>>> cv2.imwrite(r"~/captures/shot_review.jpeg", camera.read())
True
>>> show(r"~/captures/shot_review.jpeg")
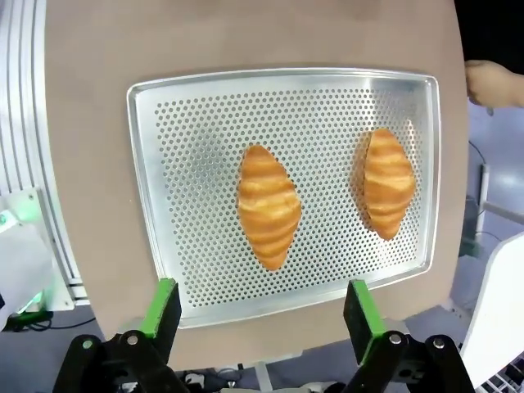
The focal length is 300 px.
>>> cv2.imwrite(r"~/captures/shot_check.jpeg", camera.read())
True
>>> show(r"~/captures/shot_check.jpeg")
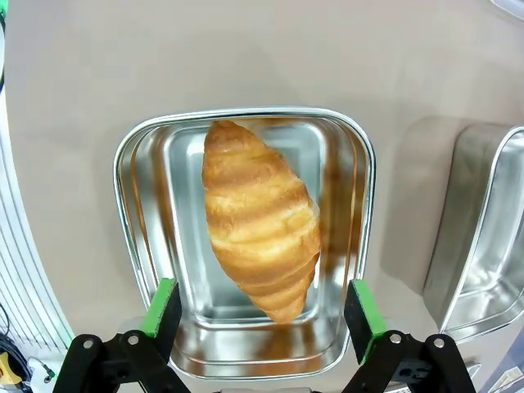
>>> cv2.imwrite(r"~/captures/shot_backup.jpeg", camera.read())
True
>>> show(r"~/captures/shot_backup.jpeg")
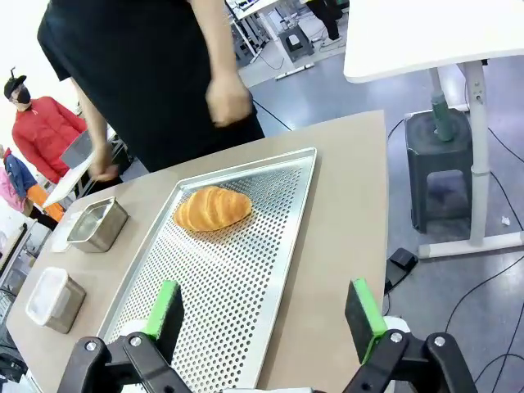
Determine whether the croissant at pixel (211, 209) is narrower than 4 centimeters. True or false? false
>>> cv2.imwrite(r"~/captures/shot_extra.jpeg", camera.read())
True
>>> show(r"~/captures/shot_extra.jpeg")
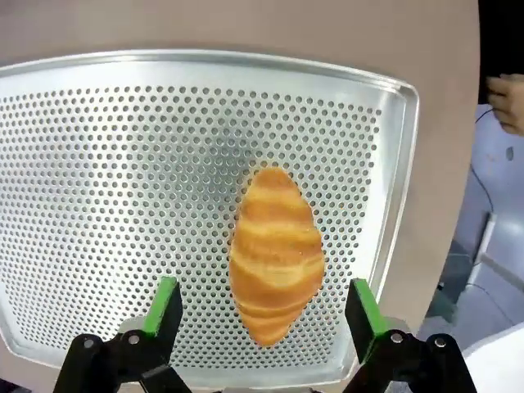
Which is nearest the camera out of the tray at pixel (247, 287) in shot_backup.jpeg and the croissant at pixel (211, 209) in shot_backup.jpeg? The tray is closer to the camera.
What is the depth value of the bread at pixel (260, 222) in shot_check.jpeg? It's 15.4 centimeters away.
